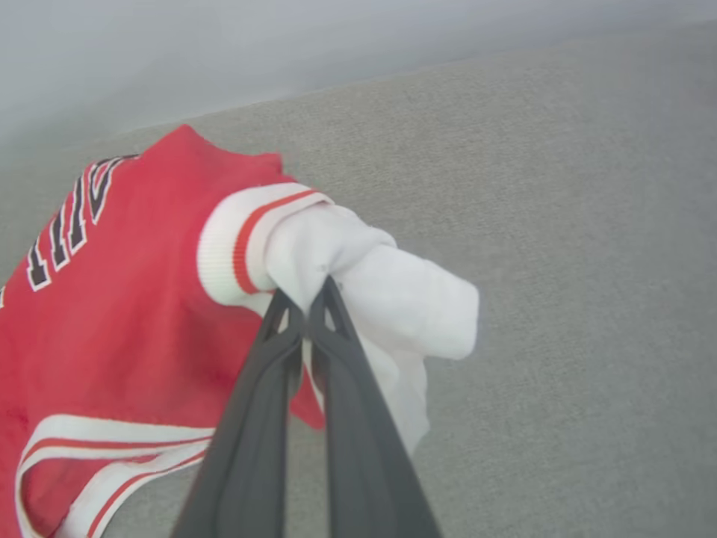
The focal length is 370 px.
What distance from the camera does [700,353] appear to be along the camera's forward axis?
26.4cm

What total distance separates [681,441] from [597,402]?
62 millimetres

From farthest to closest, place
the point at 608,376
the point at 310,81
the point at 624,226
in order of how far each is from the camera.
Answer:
1. the point at 310,81
2. the point at 624,226
3. the point at 608,376

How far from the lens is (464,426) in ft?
0.752

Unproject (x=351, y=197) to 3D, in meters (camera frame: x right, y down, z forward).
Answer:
(-0.006, -0.053, 0.270)

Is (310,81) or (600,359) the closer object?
(600,359)

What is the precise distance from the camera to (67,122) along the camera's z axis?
413 millimetres

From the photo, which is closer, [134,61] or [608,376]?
[608,376]

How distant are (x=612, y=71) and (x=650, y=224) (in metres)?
0.168

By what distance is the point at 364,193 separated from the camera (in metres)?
0.273

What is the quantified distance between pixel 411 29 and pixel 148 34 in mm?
313

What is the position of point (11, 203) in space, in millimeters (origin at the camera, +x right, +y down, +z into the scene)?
(-267, -50, 246)

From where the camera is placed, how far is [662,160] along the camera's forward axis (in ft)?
1.028

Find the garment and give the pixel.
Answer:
(122, 299)

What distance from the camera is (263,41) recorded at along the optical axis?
0.405 m

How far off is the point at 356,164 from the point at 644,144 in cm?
24.7

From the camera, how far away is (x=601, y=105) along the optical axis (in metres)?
0.331

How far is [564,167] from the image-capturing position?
0.299 meters
